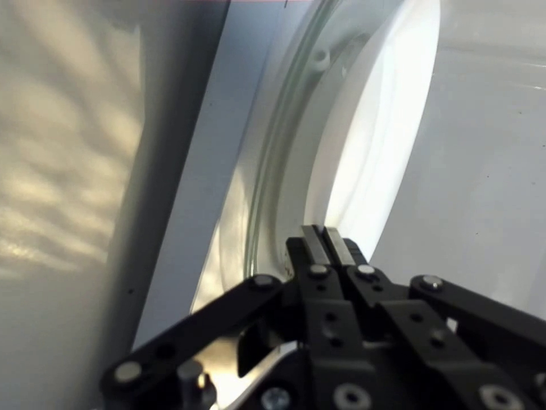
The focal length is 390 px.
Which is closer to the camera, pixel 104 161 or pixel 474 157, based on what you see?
pixel 104 161

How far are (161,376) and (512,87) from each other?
395 millimetres

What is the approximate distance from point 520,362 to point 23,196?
6.24 inches

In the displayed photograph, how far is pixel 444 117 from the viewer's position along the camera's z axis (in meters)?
0.39

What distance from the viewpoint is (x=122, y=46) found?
0.15 m

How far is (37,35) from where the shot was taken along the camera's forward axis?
0.12 meters

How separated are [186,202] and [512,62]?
32.7 centimetres

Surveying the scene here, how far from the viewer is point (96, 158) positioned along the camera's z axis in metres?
0.15

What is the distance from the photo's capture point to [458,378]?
7.7 cm

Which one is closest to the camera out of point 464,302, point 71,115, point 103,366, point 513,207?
point 464,302

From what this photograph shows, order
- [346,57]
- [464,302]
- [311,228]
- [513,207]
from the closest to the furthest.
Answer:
[464,302] < [311,228] < [346,57] < [513,207]

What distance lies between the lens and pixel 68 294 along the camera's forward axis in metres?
0.16

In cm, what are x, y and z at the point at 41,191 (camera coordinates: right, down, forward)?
(-8.5, -0.5, 13.7)

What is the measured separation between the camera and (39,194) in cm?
13.7

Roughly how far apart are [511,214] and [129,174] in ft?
1.12

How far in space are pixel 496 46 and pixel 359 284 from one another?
326mm

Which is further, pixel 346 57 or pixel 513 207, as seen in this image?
pixel 513 207

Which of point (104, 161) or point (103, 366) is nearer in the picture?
point (104, 161)

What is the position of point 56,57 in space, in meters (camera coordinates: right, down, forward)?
(-0.074, -0.050, 0.127)

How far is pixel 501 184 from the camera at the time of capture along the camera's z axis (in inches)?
14.68

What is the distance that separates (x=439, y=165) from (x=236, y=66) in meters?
0.28

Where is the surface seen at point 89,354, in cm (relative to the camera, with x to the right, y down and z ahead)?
(-9.1, 7.4, 18.6)

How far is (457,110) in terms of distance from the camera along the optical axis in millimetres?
387
